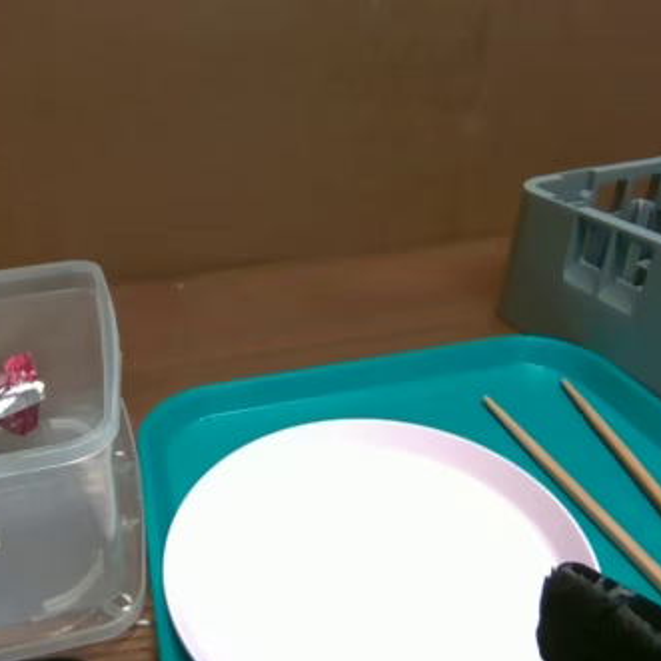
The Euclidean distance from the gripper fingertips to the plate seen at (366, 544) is 23.2 cm.
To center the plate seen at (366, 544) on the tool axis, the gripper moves 6.4 cm to the right and 14.4 cm down.
